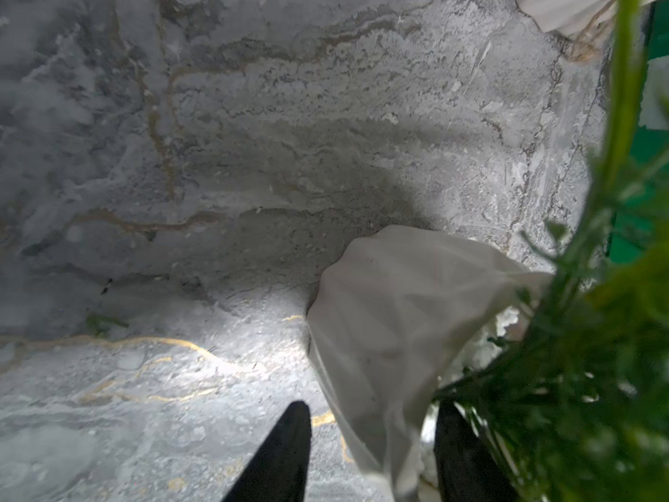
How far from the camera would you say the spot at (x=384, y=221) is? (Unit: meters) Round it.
0.15 meters
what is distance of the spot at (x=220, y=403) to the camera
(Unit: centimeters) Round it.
14 centimeters
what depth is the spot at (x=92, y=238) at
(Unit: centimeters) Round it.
12 centimeters
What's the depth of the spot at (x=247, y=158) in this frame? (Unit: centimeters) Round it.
13 centimeters
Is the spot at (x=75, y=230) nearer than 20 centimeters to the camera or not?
Yes
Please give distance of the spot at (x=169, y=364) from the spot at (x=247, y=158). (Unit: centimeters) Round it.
8 centimeters
